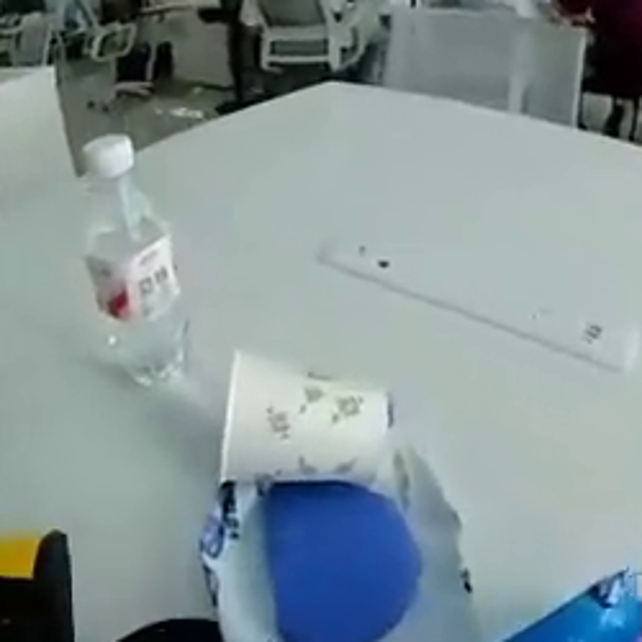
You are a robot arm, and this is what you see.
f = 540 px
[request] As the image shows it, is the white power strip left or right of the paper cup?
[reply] Right
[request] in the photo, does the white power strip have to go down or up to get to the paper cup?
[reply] Down
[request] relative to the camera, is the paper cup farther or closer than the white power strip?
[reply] Closer
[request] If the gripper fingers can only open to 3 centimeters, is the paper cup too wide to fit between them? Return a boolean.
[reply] True
